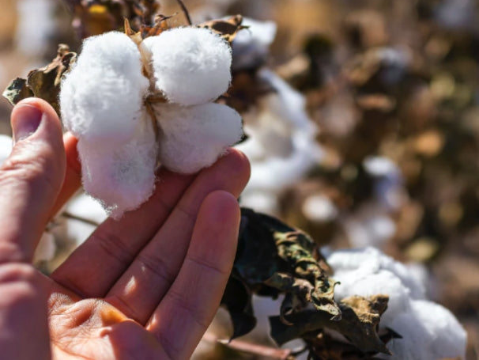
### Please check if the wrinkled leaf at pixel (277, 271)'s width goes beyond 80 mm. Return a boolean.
False

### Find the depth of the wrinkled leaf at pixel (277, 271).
318 mm

